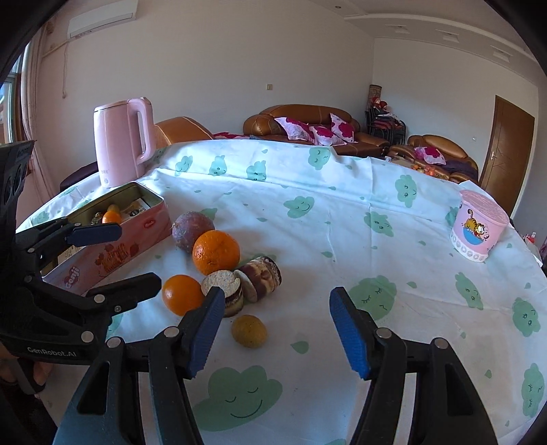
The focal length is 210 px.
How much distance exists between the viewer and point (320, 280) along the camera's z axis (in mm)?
204

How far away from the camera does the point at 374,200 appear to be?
1.111 ft

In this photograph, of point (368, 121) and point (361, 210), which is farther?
point (368, 121)

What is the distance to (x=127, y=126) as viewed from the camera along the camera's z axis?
1.174 feet

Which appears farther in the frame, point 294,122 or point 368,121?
point 368,121

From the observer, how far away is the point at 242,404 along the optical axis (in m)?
0.108

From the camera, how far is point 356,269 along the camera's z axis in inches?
8.48

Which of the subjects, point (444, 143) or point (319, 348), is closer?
point (319, 348)

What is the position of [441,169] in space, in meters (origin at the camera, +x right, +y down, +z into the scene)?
(2.337, -0.934, 2.167)

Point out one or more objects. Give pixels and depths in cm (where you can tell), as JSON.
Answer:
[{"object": "pink kettle", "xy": [122, 151], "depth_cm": 38.0}, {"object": "small yellow fruit", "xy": [248, 331], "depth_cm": 14.0}, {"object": "open pink tin", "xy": [112, 254], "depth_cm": 19.2}, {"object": "purple passion fruit", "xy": [192, 230], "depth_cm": 20.5}, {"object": "pink cartoon cup", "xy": [478, 228]}]

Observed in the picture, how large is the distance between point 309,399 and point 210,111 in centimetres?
261.1

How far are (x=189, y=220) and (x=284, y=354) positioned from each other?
0.158 metres

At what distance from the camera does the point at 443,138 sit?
2.420 metres

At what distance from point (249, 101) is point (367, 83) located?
9.051ft

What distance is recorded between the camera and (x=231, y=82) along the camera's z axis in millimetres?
1980

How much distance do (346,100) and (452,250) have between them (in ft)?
12.753

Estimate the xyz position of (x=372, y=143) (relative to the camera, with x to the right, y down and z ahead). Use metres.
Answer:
(1.479, -1.425, 2.771)

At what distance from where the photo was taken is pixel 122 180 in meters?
0.411
